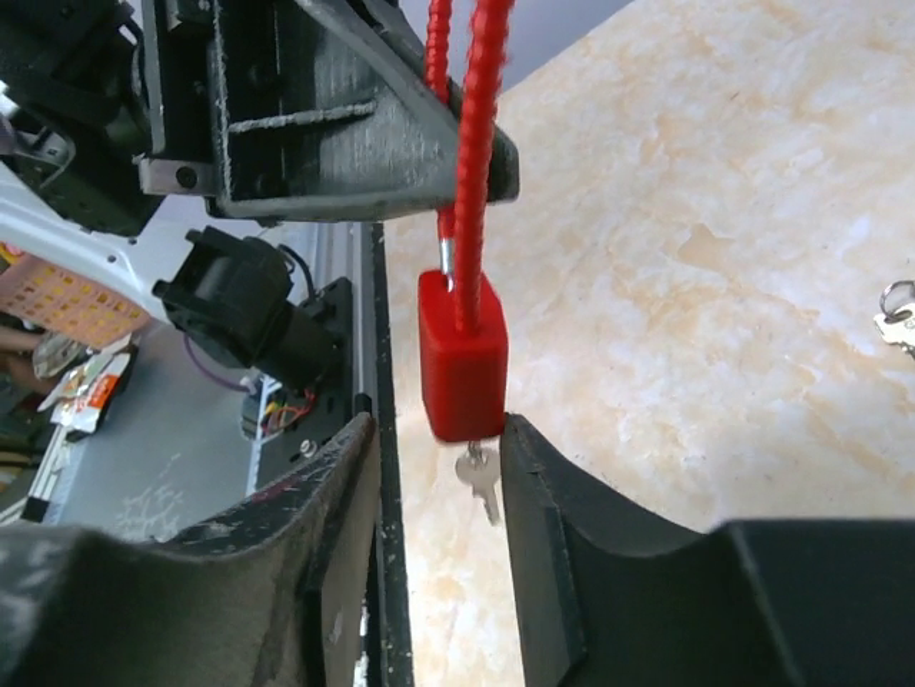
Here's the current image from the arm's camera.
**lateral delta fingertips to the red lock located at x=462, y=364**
0.5 centimeters to the right

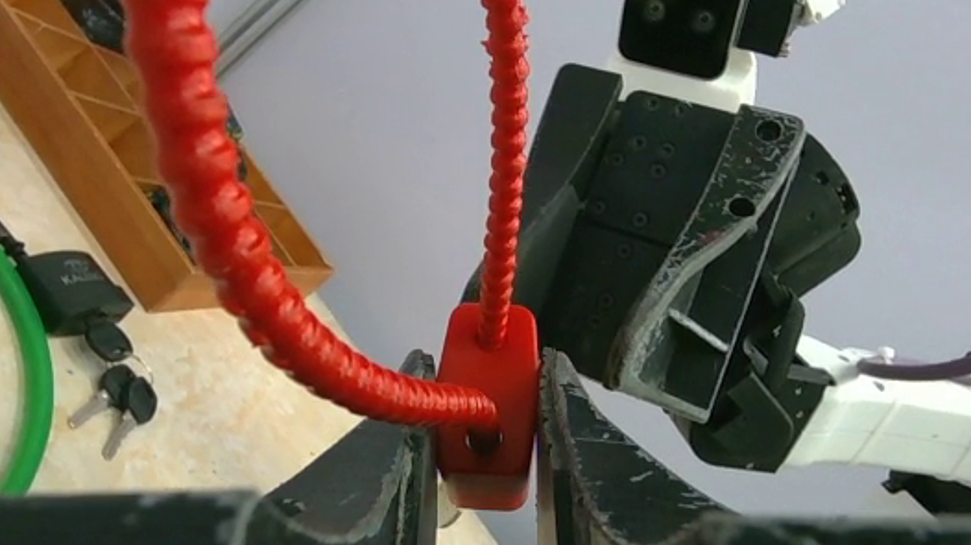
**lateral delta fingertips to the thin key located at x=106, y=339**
23.6 centimeters to the left

